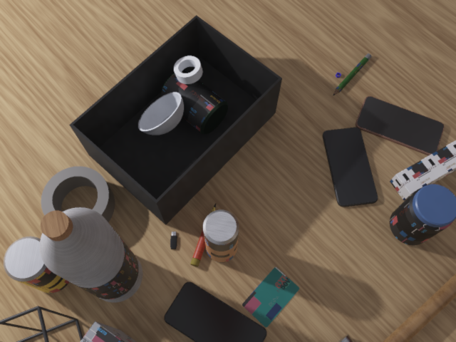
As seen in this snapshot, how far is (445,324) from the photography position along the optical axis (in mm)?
767

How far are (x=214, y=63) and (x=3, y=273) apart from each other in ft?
1.767

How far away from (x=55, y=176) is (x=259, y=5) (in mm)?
552

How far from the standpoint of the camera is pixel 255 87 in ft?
2.908

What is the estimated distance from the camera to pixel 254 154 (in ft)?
2.892

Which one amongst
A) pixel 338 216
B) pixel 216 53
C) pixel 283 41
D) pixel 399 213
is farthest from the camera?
pixel 283 41

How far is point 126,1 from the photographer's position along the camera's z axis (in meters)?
1.018

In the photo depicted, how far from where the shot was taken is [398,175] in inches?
32.59

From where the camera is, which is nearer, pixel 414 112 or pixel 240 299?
pixel 240 299

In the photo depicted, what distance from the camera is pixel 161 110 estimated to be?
86.4 cm

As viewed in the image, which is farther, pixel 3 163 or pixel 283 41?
pixel 283 41

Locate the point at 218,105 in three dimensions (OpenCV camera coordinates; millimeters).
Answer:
(-17, -115, 836)

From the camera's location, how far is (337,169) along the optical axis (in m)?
0.862

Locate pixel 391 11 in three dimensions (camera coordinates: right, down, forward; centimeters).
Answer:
(34.8, -33.9, 101.0)

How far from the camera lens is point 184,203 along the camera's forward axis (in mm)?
831

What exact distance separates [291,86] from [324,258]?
345 millimetres

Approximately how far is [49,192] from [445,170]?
684 millimetres

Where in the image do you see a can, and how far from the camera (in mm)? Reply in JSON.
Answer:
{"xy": [30, 266], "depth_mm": 679}
